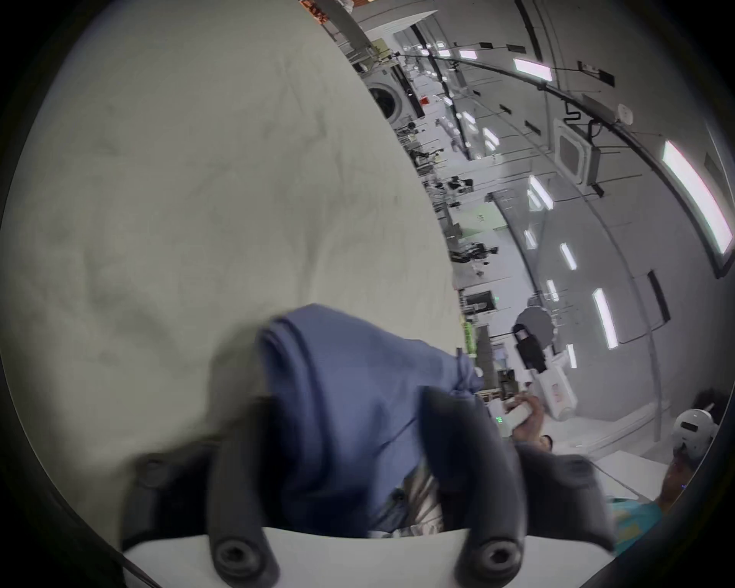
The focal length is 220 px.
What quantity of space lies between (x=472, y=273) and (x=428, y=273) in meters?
5.114

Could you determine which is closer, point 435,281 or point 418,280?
point 418,280

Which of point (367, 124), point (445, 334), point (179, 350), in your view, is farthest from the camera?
point (445, 334)

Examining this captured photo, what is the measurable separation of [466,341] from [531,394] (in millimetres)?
643

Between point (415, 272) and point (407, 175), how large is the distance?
51.2 centimetres

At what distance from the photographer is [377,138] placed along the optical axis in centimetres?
47.4

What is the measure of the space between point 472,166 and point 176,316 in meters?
8.091

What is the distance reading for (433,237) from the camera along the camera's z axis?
2.982 feet

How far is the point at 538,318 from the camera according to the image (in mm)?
3388

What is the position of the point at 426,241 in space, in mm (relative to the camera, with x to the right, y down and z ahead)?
(190, -171, 674)

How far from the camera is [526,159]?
5036 mm

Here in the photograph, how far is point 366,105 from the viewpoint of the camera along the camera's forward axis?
0.509 meters

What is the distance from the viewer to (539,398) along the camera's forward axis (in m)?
0.314

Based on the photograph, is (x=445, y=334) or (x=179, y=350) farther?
(x=445, y=334)

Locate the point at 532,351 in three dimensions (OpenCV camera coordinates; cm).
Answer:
(34.4, 12.0, 36.0)

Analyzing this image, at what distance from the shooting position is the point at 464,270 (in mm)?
5163

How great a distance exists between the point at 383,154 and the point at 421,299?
368 millimetres

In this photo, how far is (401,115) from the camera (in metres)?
1.541

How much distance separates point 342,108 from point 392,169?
0.234 meters

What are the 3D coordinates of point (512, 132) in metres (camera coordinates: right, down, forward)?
(5.313, -5.957, 5.285)

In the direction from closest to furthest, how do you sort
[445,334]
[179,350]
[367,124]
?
1. [179,350]
2. [367,124]
3. [445,334]

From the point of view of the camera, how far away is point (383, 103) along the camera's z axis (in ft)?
5.172
